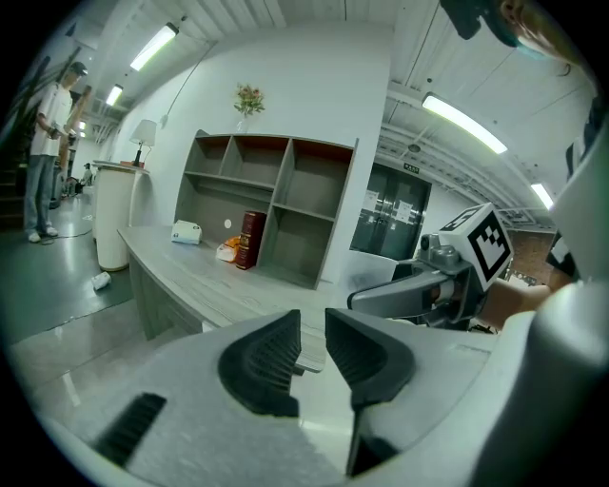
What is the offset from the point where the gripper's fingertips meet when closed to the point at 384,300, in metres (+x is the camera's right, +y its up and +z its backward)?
(0.061, 0.001, -0.005)

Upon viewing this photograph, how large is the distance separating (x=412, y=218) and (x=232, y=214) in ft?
11.73

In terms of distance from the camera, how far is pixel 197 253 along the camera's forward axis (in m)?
0.52

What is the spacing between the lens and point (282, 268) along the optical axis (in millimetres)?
666

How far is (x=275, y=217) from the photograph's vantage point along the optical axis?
60.0 cm

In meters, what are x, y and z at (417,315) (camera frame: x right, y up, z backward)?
(0.099, -0.067, -0.103)

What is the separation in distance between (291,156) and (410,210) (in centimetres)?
338.2

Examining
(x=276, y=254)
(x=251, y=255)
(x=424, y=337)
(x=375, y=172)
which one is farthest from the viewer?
(x=375, y=172)

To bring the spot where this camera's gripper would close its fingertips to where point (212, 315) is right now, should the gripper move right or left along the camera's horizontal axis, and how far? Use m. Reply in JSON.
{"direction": "left", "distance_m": 0.220}

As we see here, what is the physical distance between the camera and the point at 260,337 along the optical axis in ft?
0.22

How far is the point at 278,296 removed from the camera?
0.43m

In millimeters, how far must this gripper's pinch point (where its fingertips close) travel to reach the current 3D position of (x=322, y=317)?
326

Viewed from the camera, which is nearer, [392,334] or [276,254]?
[392,334]

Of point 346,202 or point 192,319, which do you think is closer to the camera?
point 192,319

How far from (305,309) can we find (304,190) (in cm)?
49.9

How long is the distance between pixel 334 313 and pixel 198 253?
2.110 ft

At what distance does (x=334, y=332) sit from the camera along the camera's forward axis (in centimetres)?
9.9

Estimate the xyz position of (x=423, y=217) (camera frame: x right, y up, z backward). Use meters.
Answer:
(2.680, 0.568, -2.775)

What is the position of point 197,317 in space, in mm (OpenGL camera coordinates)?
(-254, -174, -260)

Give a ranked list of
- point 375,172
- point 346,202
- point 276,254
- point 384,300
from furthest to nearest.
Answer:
point 375,172, point 276,254, point 346,202, point 384,300

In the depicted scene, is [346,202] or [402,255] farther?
[402,255]

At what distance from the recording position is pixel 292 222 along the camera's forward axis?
666 millimetres

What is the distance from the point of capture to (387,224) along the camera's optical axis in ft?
9.91

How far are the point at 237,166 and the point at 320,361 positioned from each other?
862 mm

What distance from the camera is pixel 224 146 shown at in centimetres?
68.8

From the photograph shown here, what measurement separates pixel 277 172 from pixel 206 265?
0.52 metres

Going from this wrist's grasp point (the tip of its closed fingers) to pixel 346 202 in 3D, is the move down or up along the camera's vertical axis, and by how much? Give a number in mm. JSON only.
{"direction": "up", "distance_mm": 229}
